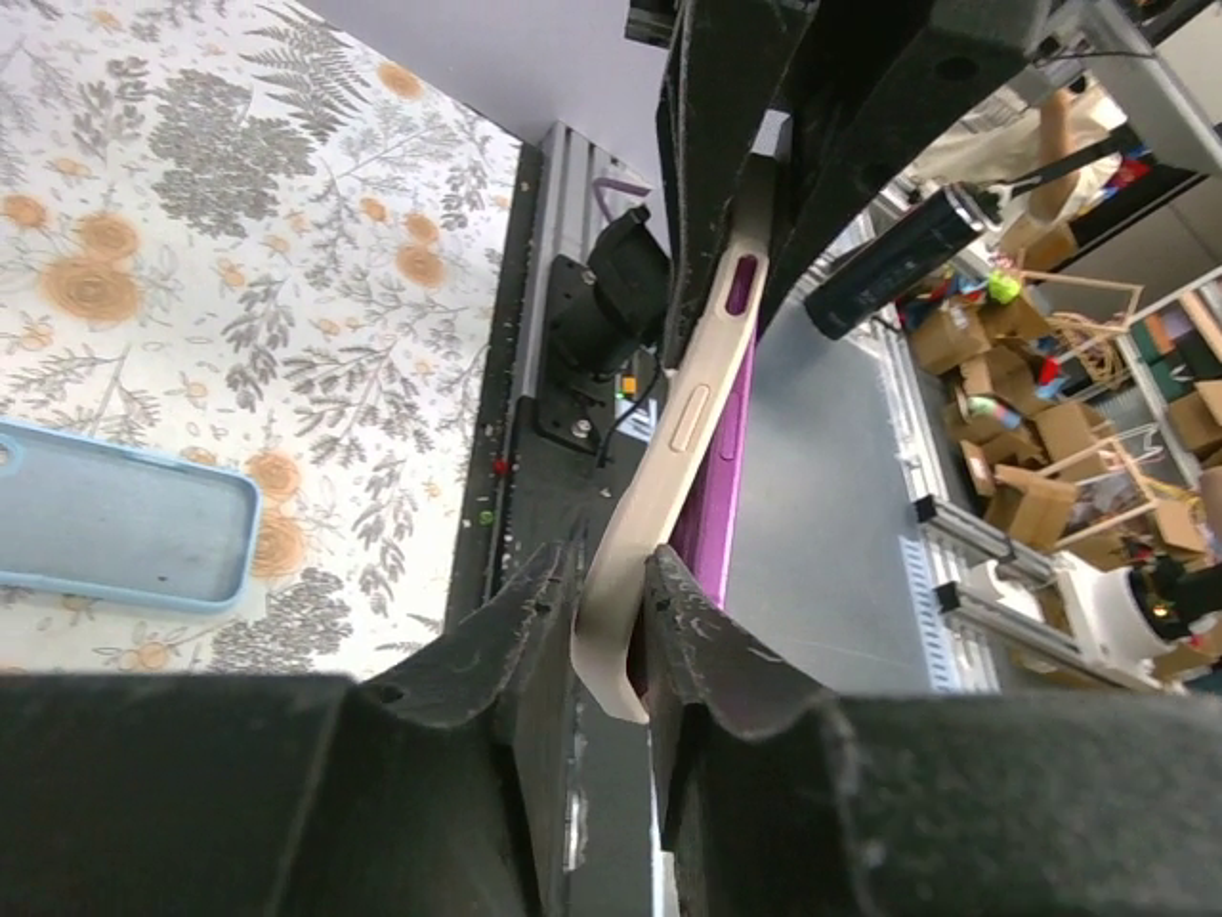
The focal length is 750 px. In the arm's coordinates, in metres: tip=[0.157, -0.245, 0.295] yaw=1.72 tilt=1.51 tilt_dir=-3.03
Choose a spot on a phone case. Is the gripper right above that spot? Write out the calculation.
Phone case: pixel (674, 459)
Where the gripper would land: (604, 561)
Offset right in the picture ≈ 0.009 m
Offset up in the picture ≈ 0.022 m
Picture right, in the arm's axes = (cos(yaw), sin(yaw)) = (cos(1.72), sin(1.72)) = (-0.149, 0.989)
Picture up, in the arm's axes = (-sin(yaw), cos(yaw)) = (-0.989, -0.149)
Move = offset right × picture right + offset up × picture up = 0.009 × (-0.149, 0.989) + 0.022 × (-0.989, -0.149) = (-0.023, 0.006) m
New position = tip + move = (0.157, -0.245) + (-0.023, 0.006) = (0.134, -0.239) m
Length of the move = √((-0.023)² + 0.006²) = 0.024 m
Lined up (within 0.02 m)? 0.024 ≥ 0.02, so no
